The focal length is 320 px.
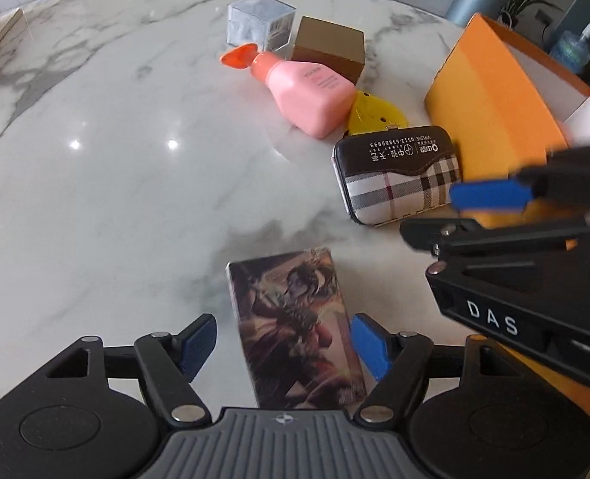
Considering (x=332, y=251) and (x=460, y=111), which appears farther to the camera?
(x=460, y=111)

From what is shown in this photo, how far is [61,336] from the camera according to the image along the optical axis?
14.9cm

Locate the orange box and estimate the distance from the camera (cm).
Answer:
[493, 99], 18.4 cm

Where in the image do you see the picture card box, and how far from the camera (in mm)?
(299, 326), 143 mm

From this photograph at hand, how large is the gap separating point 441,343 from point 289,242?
4.82 inches

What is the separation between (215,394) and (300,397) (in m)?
0.06

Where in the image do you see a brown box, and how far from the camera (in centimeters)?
(331, 46), 22.3 centimeters

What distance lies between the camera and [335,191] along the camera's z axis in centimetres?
22.1

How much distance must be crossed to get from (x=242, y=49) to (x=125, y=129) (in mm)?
112

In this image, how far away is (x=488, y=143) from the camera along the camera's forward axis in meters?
0.20

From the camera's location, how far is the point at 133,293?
6.65 inches

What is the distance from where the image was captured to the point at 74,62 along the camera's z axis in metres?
0.23

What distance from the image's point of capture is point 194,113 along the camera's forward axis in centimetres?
22.7

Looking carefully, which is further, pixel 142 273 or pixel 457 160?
pixel 457 160

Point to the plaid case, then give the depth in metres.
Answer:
(400,180), 0.203 metres

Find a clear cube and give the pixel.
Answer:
(261, 22)

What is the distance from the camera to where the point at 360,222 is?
206 mm

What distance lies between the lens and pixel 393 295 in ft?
0.65

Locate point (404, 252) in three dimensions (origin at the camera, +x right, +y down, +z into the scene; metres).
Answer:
(0.076, 0.009, 0.212)

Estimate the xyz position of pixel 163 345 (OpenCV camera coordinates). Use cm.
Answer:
(-4.3, 3.5, 9.5)

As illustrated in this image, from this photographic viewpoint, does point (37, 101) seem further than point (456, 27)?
No

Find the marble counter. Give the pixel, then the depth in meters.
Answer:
(88, 180), 0.190 meters

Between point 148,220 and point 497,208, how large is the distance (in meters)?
0.21
